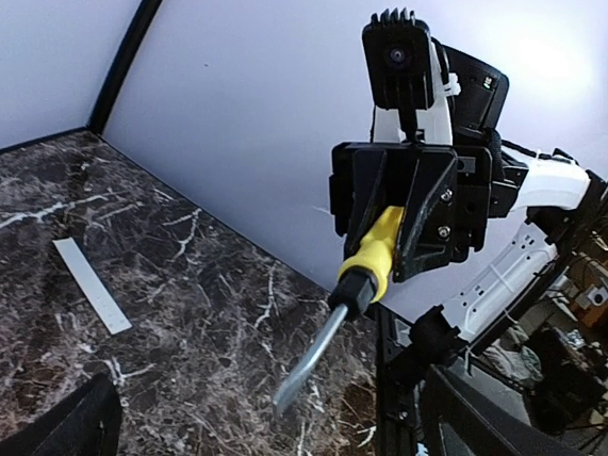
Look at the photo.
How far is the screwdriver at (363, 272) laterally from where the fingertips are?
About 3.2 centimetres to the right.
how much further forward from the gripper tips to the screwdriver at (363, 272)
It's 4.0 centimetres.
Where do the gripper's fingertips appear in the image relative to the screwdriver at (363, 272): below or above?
In the image, the gripper's fingertips are below the screwdriver at (363, 272).
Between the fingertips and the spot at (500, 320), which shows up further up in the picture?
The spot at (500, 320) is further up in the picture.
